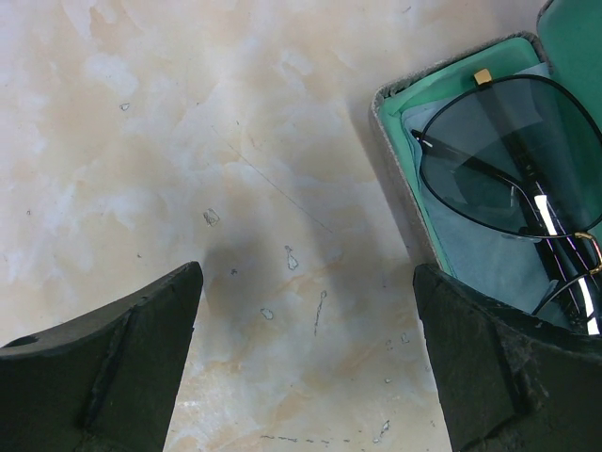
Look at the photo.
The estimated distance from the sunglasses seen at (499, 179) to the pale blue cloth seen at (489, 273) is thirty-six millimetres.
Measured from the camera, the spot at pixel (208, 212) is one hundred fifty-seven millimetres away.
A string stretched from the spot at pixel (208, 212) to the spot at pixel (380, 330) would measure eighty-eight millimetres.
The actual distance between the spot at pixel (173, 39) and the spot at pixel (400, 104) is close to one hundred one millimetres.
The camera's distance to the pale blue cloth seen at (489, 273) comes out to one hundred forty-two millimetres.
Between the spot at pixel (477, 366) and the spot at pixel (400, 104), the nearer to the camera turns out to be the spot at pixel (477, 366).
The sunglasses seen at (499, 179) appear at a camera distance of one hundred thirty-three millimetres.
